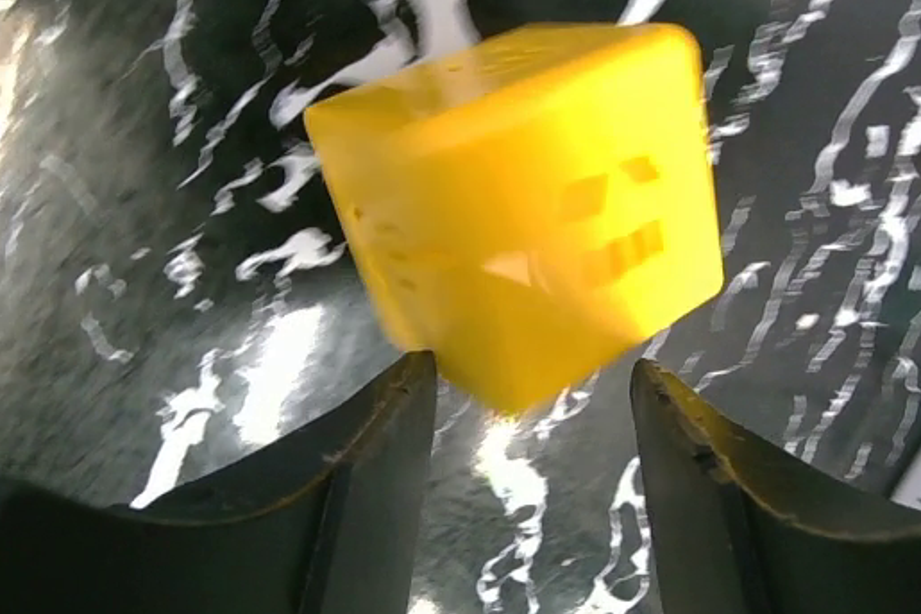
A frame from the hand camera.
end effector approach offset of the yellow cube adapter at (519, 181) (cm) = 1.0
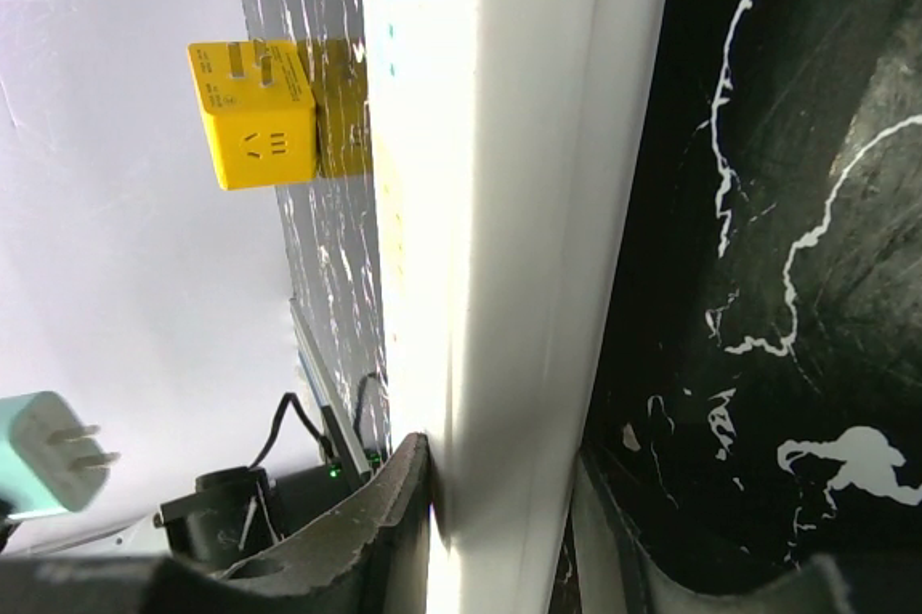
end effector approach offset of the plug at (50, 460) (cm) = 3.1
